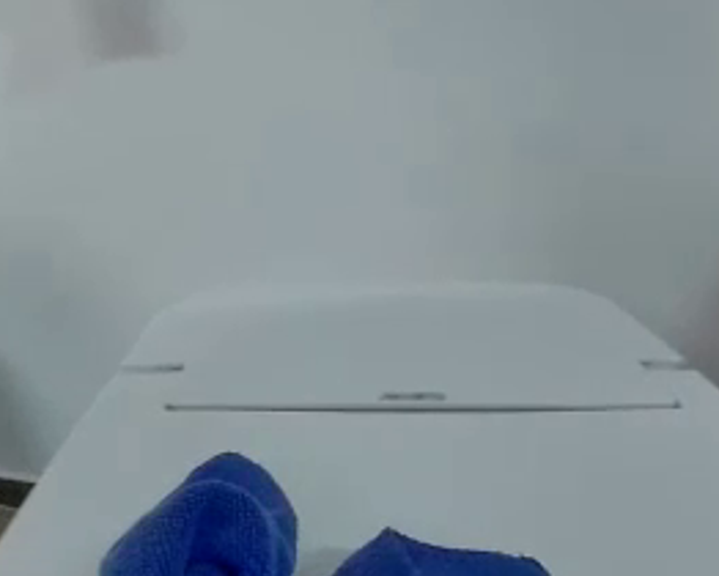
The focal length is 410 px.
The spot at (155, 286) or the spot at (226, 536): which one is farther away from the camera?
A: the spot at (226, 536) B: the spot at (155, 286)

B

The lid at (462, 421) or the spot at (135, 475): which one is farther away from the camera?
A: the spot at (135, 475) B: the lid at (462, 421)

B

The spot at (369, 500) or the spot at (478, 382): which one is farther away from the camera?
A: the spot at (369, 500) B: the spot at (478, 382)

B

